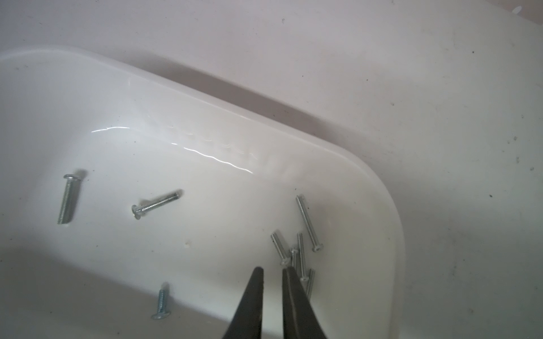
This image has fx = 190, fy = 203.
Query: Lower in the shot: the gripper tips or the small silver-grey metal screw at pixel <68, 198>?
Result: The gripper tips are lower in the shot.
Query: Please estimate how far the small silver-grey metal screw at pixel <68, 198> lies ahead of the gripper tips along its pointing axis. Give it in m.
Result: About 0.054 m.
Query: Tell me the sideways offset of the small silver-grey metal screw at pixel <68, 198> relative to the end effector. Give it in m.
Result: About 0.153 m left, I think.
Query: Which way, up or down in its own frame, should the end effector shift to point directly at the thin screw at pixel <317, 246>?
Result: It's down.
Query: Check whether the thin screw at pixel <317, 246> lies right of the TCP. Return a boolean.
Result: True
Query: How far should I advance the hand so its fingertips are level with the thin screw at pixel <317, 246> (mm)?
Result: Approximately 52 mm.
